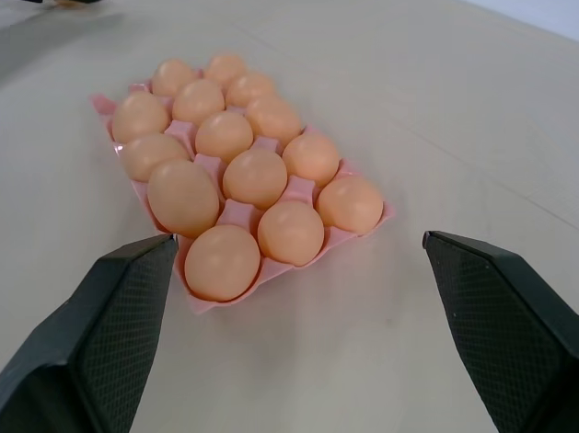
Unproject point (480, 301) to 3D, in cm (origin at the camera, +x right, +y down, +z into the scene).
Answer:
(4.0, 1.8, 7.6)

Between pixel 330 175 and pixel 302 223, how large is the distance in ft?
0.191

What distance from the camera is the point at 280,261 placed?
8.10 inches

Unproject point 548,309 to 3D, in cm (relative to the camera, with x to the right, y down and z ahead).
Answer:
(4.4, 1.6, 6.2)

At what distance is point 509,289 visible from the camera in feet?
0.219

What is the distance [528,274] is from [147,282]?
0.254ft

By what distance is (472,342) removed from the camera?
0.257 ft

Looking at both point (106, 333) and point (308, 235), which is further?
point (308, 235)

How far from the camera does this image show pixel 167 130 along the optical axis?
0.273 m

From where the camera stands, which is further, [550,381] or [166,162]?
[166,162]

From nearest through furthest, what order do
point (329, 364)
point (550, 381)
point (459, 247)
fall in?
point (550, 381)
point (459, 247)
point (329, 364)

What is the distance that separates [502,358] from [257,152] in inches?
7.74

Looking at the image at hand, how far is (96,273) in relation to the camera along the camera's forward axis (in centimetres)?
6.9

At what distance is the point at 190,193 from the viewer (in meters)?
0.221

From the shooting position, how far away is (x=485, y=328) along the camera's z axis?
7.4 cm

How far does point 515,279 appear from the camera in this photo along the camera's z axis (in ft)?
0.224

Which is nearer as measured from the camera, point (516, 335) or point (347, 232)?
point (516, 335)

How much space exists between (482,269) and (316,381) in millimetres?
138

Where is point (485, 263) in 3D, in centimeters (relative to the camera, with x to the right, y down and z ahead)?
(4.0, 1.0, 7.4)

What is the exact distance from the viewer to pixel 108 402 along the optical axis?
61 millimetres

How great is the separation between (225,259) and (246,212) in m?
0.041

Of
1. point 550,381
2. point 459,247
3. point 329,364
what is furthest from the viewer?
point 329,364

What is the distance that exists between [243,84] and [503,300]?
284 millimetres
